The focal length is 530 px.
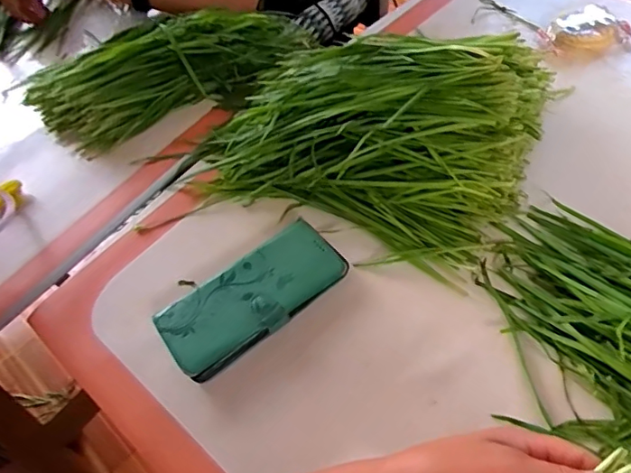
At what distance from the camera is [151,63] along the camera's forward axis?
0.614 m

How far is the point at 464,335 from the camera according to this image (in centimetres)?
42.1

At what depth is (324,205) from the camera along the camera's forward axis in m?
0.524

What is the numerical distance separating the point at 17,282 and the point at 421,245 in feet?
1.261

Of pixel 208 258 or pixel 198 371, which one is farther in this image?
pixel 208 258

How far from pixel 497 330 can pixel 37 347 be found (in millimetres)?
1228

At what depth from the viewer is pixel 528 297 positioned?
1.408ft

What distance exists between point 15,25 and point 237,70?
0.354 m

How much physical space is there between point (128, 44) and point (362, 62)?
0.294m

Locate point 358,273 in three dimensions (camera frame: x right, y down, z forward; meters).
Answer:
(0.039, 0.033, 0.468)

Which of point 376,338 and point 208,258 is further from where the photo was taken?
point 208,258

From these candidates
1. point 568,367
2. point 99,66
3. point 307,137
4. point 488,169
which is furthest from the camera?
point 99,66

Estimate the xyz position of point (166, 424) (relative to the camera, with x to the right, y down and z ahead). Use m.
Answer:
(-0.121, 0.154, 0.439)

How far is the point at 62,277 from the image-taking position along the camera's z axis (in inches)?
21.31

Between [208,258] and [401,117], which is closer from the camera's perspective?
[401,117]

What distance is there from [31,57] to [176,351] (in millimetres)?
571

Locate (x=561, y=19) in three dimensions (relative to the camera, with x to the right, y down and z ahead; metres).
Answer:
(0.302, -0.267, 0.631)

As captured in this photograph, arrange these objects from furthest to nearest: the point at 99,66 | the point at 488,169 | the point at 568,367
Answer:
the point at 99,66
the point at 488,169
the point at 568,367

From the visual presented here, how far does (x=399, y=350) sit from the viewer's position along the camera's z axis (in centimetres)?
42.1

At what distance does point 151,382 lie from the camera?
1.471 ft

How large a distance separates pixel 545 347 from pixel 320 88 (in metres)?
0.316

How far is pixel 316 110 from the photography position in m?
0.513

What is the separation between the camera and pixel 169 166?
23.68 inches
